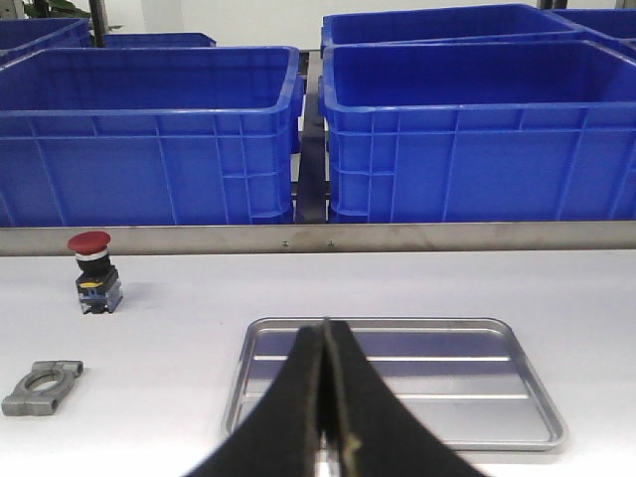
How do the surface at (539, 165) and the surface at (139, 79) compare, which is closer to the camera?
The surface at (539, 165)

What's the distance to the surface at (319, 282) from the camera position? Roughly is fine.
0.54m

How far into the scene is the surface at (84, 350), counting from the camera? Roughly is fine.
0.44m

